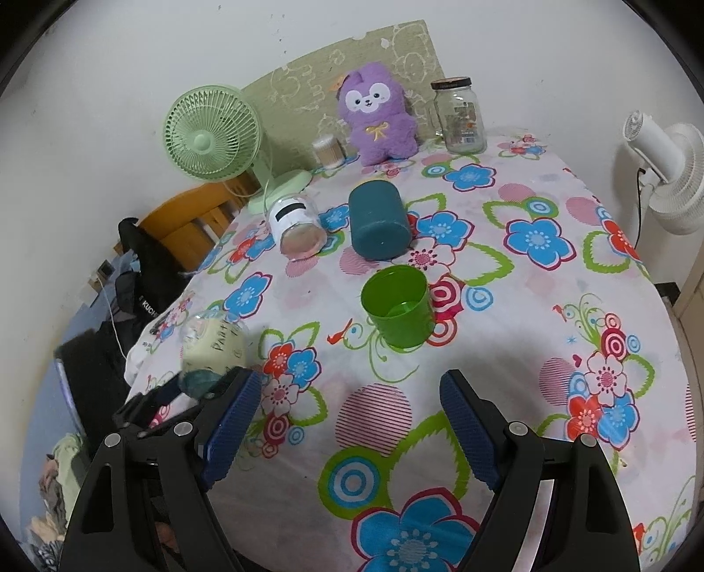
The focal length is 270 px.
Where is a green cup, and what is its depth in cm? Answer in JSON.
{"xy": [394, 296], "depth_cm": 22.8}
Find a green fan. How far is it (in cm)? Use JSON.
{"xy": [214, 133], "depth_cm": 38.1}
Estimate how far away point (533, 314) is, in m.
0.183
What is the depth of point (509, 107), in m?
0.396
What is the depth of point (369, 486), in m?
0.152
